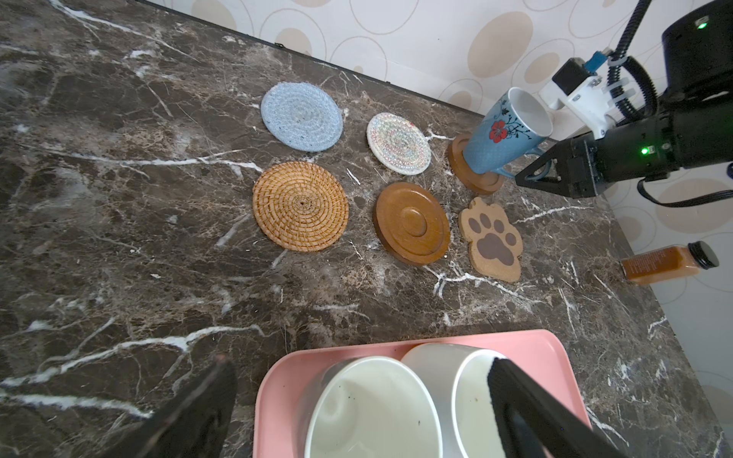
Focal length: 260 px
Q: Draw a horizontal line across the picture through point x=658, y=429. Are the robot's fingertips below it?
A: No
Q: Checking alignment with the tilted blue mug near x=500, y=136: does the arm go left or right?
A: Right
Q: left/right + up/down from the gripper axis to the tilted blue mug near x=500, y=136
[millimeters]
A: Right by 200 mm, then up by 33 mm
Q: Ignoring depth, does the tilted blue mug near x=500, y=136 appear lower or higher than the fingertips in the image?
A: Higher
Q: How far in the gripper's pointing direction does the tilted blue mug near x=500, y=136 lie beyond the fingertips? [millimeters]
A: ~319 mm
